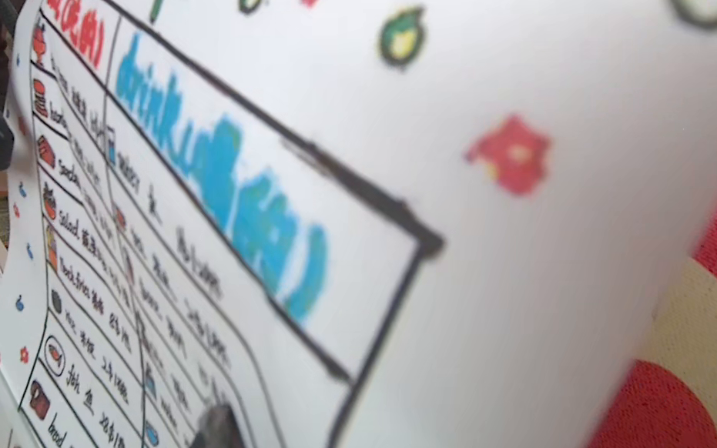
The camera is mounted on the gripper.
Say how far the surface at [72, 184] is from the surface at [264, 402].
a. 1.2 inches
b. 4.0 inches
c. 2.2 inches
b.
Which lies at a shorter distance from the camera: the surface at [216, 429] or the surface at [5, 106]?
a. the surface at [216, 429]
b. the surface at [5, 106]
a.
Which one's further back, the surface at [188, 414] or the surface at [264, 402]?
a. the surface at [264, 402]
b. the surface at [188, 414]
b.
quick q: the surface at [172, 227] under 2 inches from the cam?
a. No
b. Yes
a.
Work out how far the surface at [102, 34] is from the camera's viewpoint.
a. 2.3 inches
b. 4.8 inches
b.
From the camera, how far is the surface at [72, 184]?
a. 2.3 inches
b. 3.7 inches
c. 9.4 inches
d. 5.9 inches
d.
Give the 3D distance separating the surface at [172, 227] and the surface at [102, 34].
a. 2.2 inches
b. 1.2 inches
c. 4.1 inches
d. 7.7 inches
a.
